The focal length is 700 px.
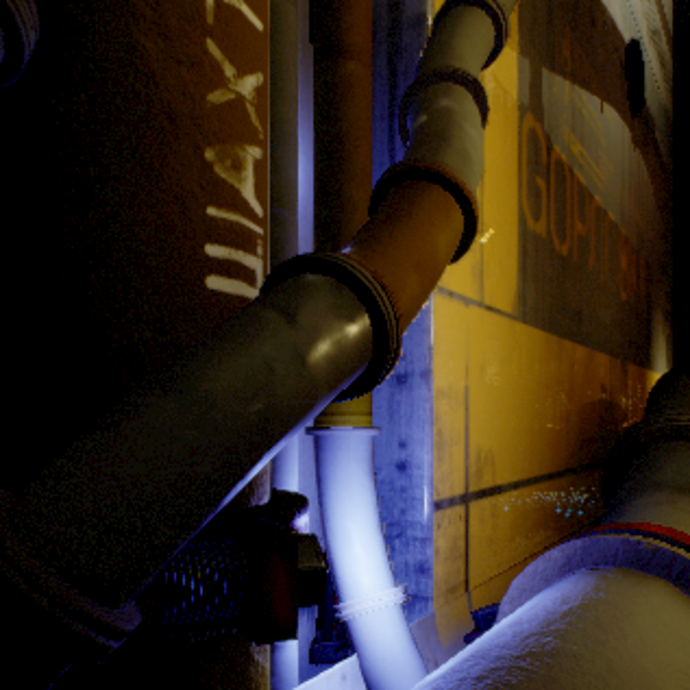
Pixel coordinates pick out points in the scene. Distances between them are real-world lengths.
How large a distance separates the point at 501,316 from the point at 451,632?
6.19 ft

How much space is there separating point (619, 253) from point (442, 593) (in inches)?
211

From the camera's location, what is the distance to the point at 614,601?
6.80ft

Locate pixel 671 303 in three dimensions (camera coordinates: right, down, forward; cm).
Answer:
(520, -59, 1140)

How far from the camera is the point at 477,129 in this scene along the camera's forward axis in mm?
2336

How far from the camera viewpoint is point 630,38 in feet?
27.3

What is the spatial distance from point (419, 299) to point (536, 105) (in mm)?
3870

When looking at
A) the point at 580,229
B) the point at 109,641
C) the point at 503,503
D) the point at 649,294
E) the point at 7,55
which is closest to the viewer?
the point at 109,641

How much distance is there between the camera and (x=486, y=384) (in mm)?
4010

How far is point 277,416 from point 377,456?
234 cm

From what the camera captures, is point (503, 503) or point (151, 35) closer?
point (151, 35)

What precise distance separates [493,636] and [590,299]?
5.08 metres

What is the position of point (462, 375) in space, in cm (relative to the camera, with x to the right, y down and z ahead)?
(62, 18, 370)

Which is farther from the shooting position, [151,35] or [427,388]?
[427,388]

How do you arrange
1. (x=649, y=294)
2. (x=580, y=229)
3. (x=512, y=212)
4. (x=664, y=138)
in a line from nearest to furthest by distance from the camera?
(x=512, y=212), (x=580, y=229), (x=649, y=294), (x=664, y=138)

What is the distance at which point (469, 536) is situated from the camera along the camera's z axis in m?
3.69

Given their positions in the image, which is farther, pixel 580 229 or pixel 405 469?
pixel 580 229

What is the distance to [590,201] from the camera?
649cm

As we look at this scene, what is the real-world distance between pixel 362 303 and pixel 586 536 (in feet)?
5.78

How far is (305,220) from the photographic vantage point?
332 centimetres

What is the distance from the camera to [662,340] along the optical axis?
1046 centimetres

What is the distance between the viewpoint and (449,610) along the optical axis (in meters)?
3.39

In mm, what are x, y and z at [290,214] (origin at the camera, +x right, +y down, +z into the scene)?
(-192, -442, 2492)
